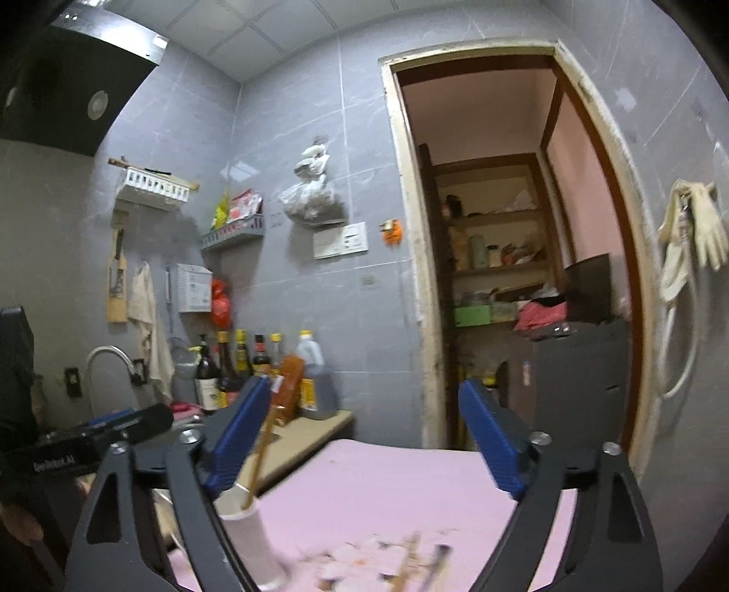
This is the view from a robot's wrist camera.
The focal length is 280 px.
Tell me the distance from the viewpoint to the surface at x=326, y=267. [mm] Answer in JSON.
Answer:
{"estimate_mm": 837}
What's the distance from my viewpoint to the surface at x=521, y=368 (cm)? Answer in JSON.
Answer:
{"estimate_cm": 109.7}
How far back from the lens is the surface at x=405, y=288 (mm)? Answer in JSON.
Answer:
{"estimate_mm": 751}
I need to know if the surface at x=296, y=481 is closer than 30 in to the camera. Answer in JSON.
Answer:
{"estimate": true}
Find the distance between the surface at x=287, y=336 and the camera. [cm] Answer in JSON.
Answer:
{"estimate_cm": 89.0}
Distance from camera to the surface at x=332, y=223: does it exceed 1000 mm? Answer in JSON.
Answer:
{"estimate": false}
